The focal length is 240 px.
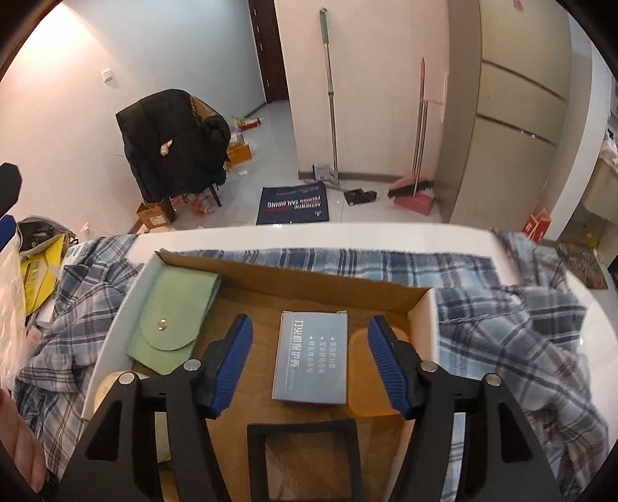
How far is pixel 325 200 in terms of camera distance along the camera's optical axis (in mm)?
1453

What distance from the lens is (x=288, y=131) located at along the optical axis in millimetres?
2372

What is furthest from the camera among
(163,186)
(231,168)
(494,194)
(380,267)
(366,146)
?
(231,168)

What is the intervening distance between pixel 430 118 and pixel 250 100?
118.68 inches

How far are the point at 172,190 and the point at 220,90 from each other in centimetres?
199.9

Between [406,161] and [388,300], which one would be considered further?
[406,161]

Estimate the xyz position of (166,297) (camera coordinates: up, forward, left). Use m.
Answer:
(-0.034, 0.176, 0.122)

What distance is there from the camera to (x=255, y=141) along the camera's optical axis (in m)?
2.306

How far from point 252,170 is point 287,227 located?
5.871ft

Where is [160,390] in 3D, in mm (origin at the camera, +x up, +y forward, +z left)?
(-46, 61, 51)

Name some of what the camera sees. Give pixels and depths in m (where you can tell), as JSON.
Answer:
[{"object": "green pouch", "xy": [174, 316], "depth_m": 0.165}, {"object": "white table", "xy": [270, 235], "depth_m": 0.257}, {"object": "blue checked cloth", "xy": [77, 309]}, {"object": "open cardboard box", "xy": [309, 278], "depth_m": 0.165}, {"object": "yellow box", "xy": [39, 278]}, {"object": "small grey box", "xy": [311, 363], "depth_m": 0.141}]

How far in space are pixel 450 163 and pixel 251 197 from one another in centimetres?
128.3

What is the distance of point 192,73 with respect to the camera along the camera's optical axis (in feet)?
5.652

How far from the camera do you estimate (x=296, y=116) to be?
128.5 cm

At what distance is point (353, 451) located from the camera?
105mm

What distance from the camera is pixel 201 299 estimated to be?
0.560 ft

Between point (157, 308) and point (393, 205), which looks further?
point (393, 205)

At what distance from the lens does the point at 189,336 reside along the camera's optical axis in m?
0.155
